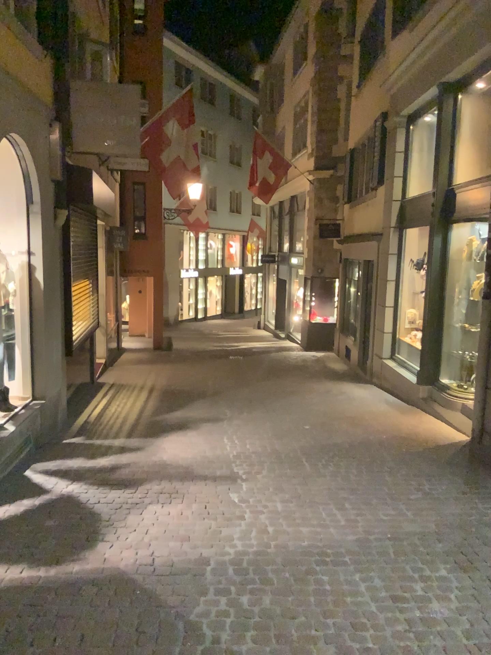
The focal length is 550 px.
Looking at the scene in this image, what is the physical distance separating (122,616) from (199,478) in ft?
6.48

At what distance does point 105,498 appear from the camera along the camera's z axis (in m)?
4.09

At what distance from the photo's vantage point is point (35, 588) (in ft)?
9.39

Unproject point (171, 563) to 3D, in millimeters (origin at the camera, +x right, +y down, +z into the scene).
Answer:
(-426, 1412, 3176)

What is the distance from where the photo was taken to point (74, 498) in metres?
4.06

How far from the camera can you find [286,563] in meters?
3.22

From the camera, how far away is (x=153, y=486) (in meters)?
4.38

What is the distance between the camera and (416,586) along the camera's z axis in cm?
302

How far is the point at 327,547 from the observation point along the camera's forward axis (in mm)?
3441

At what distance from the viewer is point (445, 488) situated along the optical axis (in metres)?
4.54

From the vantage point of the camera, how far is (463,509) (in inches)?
162

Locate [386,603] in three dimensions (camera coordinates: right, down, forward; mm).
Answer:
(737, 1474, 2838)

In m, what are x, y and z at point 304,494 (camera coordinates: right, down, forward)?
(0.48, 1.38, 4.36)

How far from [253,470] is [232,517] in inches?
39.6
